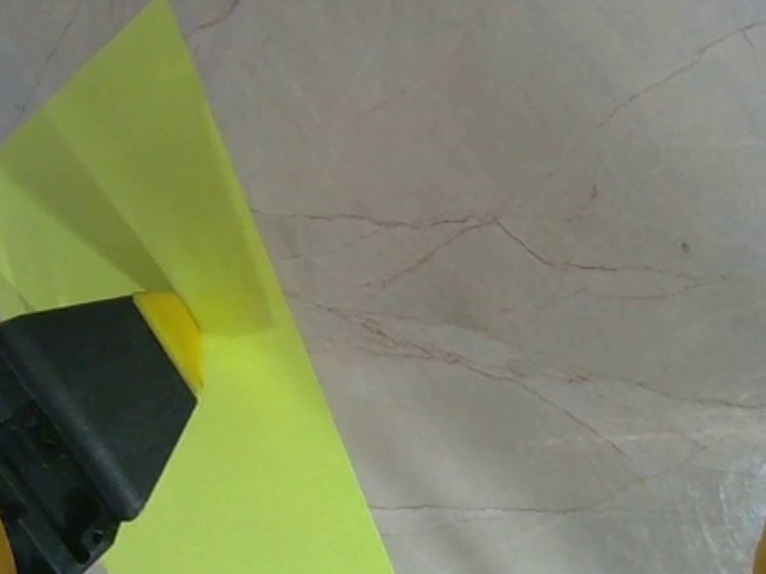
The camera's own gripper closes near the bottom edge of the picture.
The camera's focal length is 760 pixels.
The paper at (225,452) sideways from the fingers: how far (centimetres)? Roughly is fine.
5 cm to the left.
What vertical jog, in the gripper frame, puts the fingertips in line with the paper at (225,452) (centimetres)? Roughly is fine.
10 cm down.
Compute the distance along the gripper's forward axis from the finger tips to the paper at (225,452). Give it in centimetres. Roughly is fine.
13 cm.
